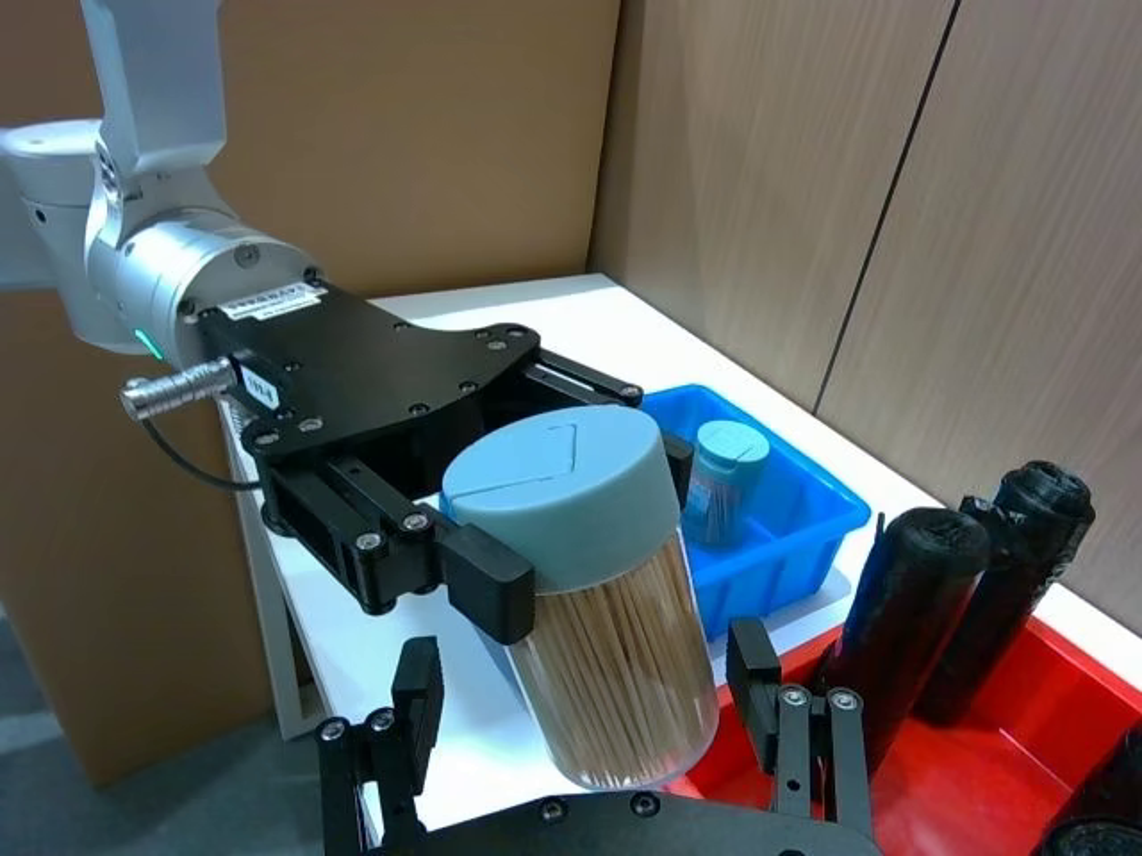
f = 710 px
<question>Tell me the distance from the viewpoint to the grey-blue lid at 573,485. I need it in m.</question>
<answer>I'd estimate 0.138 m.</answer>
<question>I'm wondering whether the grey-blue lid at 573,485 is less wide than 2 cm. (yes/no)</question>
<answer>No</answer>
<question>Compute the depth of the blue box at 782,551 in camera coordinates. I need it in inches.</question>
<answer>It's roughly 15.9 in from the lens.</answer>
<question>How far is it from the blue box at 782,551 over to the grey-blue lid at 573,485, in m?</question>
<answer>Just about 0.298 m.</answer>
